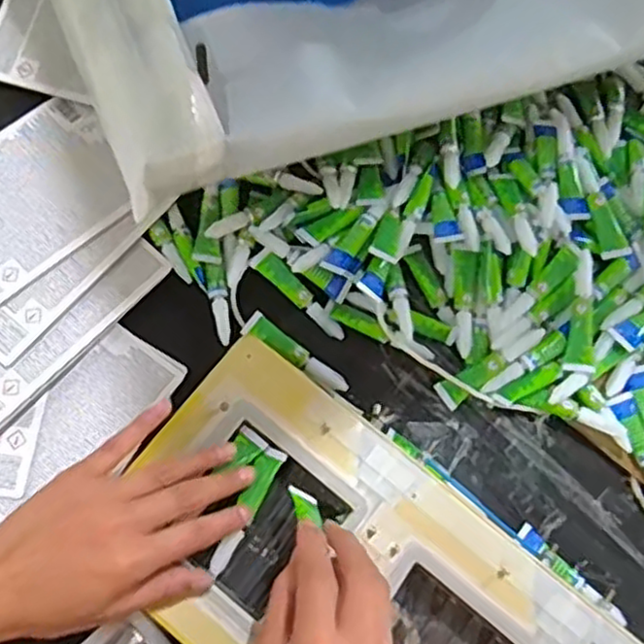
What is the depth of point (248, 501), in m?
0.43
